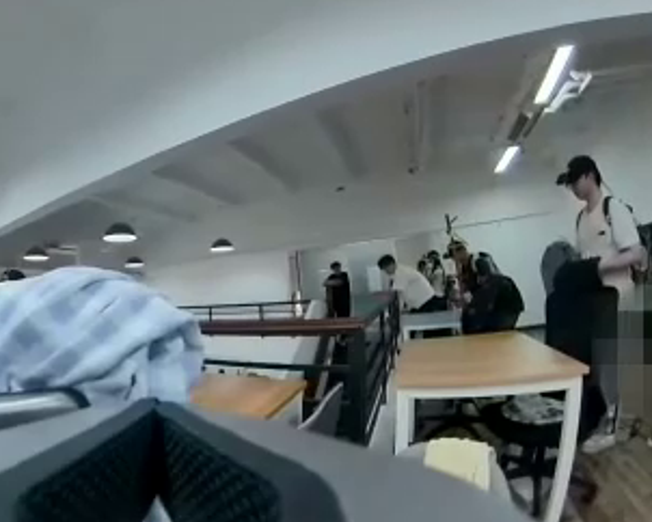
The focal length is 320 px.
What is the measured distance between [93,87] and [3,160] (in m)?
1.89

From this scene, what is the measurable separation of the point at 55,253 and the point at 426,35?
6.34 metres

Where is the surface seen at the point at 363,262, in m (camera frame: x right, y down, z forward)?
(0.755, 0.023, 6.977)

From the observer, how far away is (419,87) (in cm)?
377.3

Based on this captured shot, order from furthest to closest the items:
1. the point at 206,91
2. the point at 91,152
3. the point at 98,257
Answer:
the point at 98,257 > the point at 91,152 > the point at 206,91

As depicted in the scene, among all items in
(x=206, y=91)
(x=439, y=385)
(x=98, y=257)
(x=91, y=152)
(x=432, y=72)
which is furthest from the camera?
(x=98, y=257)

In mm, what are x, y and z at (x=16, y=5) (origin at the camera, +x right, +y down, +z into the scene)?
(-2099, -2071, 1296)

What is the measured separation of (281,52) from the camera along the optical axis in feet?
5.37

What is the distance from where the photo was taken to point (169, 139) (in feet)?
5.85

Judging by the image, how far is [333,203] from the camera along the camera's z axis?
6.94 meters

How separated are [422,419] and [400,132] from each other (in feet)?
13.36

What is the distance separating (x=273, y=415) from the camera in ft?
3.39

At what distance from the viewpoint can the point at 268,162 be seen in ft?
17.95

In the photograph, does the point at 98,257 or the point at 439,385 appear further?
the point at 98,257

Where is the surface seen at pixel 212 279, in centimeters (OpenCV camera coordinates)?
(-247.2, 43.3, 707.2)

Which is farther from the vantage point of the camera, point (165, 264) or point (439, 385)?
point (165, 264)

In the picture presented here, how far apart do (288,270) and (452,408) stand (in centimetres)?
478.7

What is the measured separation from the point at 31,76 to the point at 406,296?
5.07 m

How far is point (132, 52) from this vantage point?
6.359ft

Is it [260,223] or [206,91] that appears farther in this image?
[260,223]

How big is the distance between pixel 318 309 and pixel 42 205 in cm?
478.1

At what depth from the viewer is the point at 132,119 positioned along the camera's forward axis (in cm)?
188.9

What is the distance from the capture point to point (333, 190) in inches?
273.31
